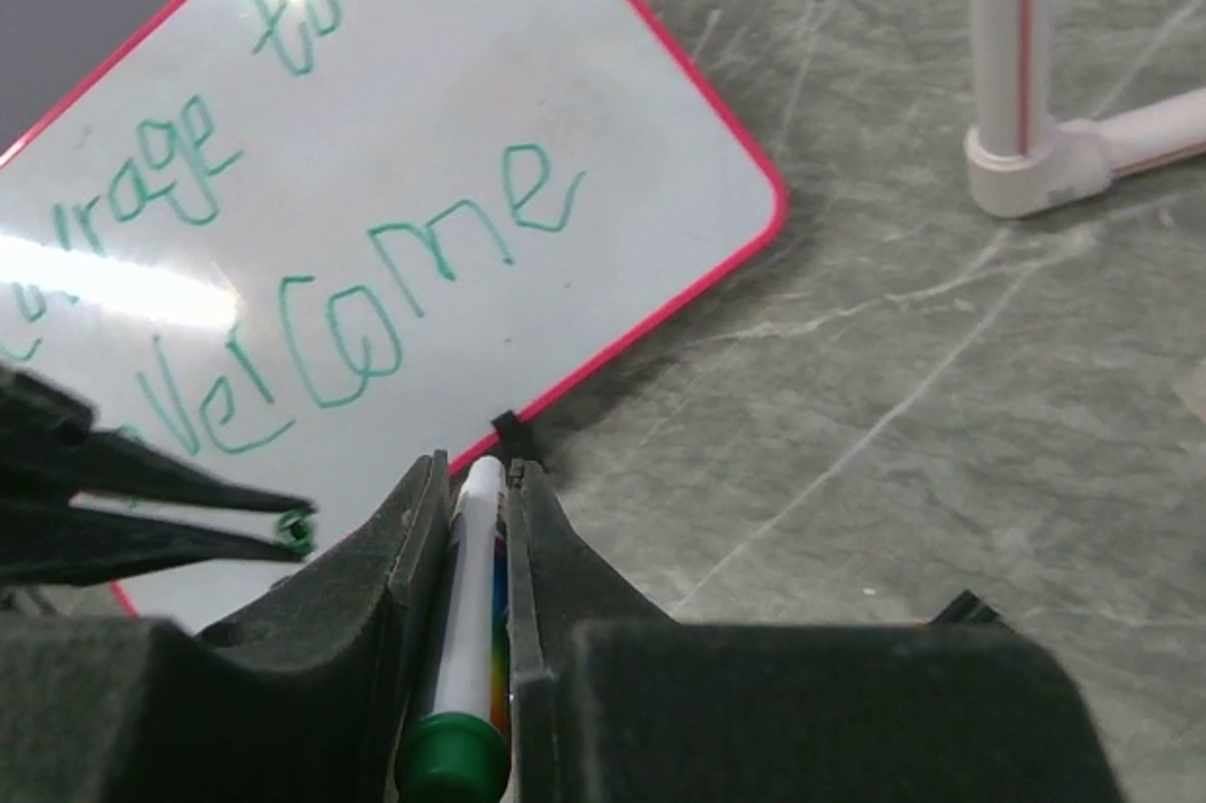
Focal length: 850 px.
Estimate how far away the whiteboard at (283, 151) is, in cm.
46.6
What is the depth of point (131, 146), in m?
0.466
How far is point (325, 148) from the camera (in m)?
0.447
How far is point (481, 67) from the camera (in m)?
0.431
